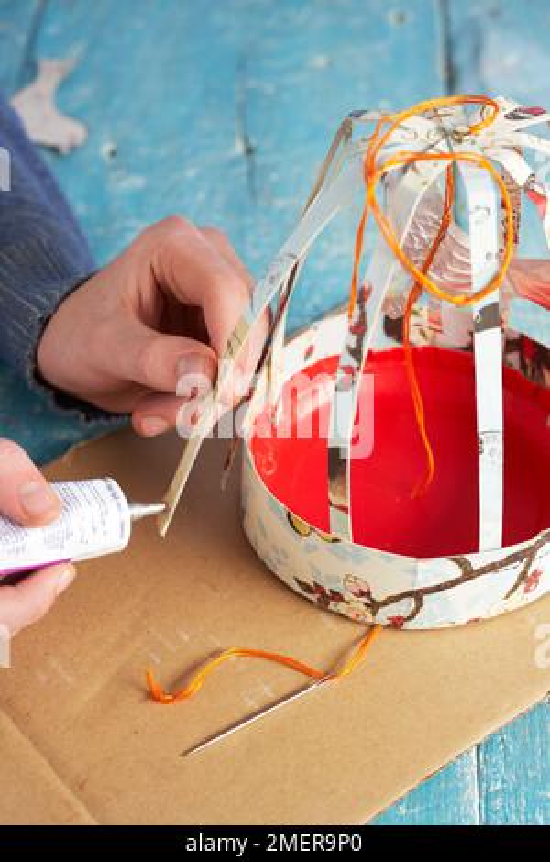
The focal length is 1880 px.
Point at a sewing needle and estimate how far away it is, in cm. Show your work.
Position in the image: (255, 716)
Edge pixels: (182, 756), (332, 677)
Apparent span = √((332 − 182)² + (756 − 677)²) = 170 px
Actual span ≈ 5.5 cm
Distance from the camera = focal length × actual span / apparent span = 1880 × 5.5 / 170 = 60.8 cm
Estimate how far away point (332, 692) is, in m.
0.621
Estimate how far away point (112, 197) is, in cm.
86.6
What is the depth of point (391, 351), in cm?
71.6
